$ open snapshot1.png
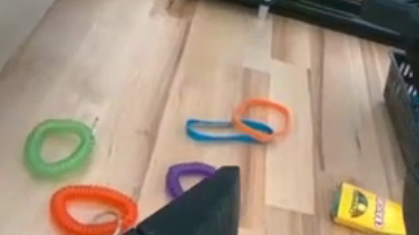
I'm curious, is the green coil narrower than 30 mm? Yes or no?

no

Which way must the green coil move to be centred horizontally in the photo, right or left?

right

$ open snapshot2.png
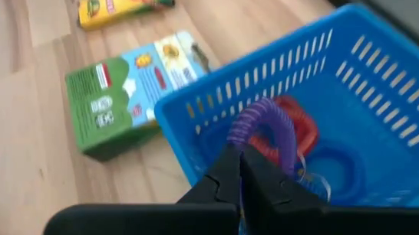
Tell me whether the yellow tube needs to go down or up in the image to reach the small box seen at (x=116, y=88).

down

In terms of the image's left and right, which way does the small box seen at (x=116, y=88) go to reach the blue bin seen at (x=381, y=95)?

right

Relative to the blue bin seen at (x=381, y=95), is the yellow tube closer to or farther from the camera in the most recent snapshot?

farther

